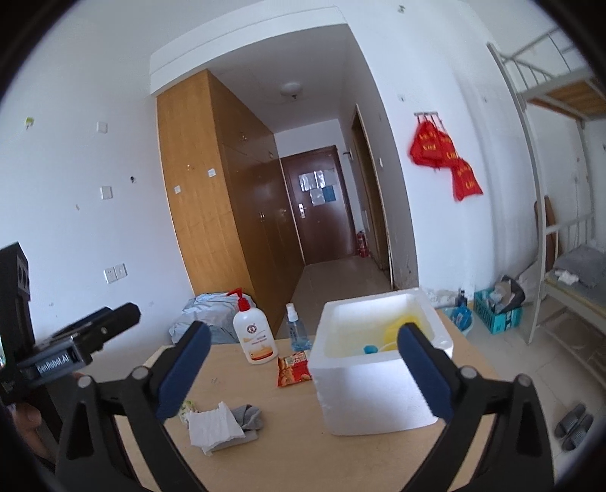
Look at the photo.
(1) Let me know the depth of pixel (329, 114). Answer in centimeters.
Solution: 336.6 cm
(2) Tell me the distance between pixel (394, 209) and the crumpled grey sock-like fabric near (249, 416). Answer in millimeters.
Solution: 1863 mm
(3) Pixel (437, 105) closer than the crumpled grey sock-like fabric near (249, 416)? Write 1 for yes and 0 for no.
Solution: 0
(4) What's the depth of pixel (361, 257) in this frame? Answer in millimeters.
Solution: 3915 mm
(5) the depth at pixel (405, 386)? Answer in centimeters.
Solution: 22.7 cm
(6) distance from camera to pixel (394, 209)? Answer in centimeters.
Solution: 183.7 cm
